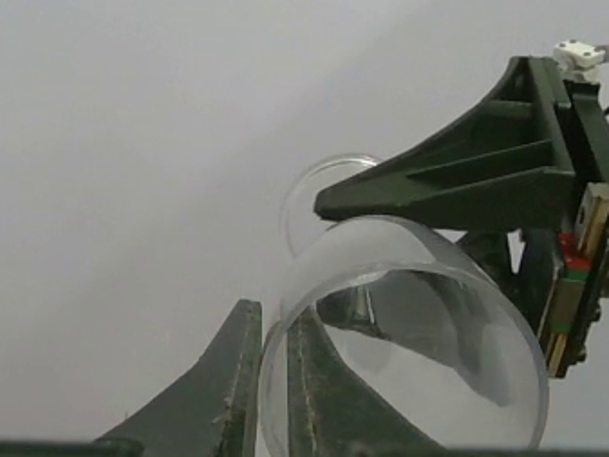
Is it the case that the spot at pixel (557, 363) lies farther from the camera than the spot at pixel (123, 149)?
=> no
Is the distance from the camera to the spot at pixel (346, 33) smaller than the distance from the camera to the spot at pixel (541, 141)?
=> no
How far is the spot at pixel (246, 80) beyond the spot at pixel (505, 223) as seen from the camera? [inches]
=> around 13.6 inches
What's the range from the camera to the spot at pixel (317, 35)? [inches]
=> around 22.9 inches
